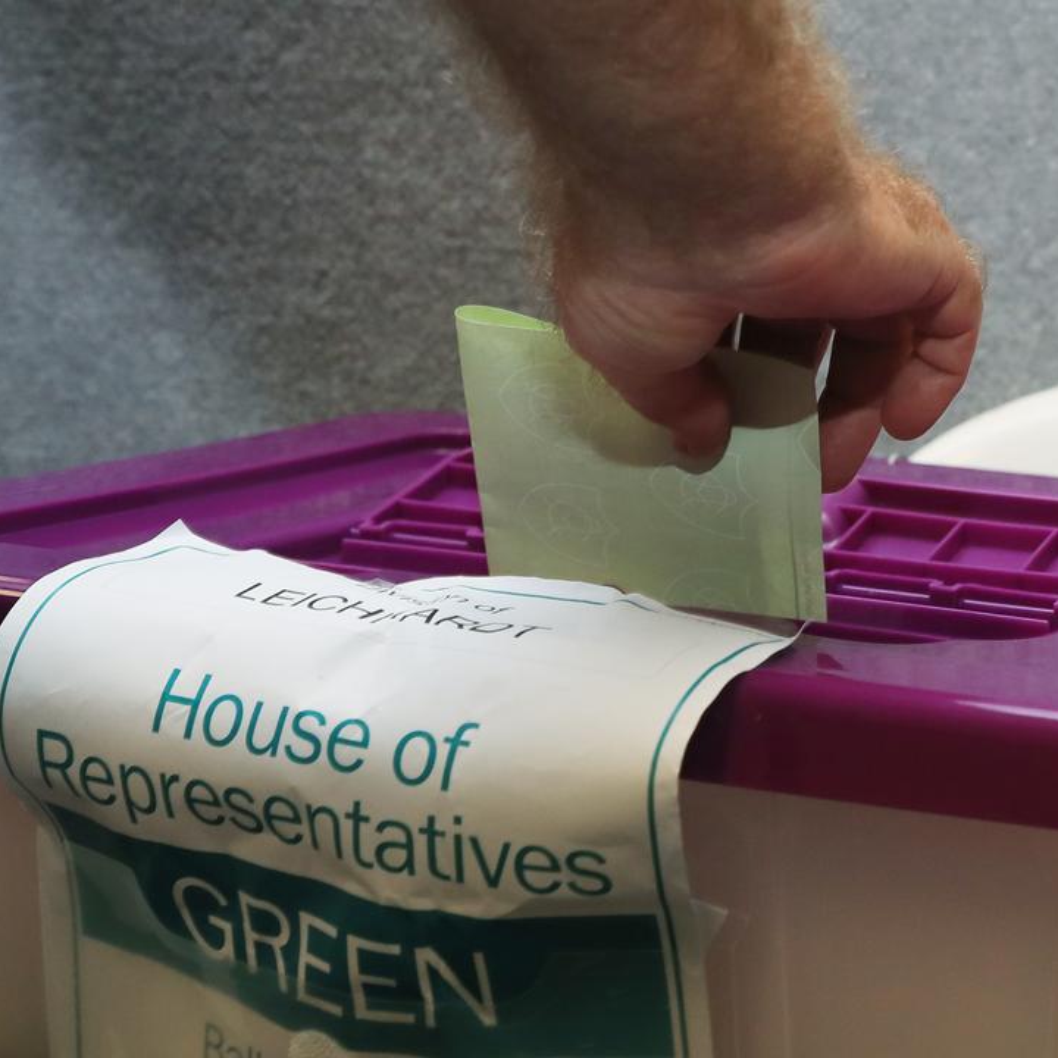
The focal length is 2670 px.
The distance between the camera and the green ballot paper located at (637, 479) comes out to 58.9 centimetres.
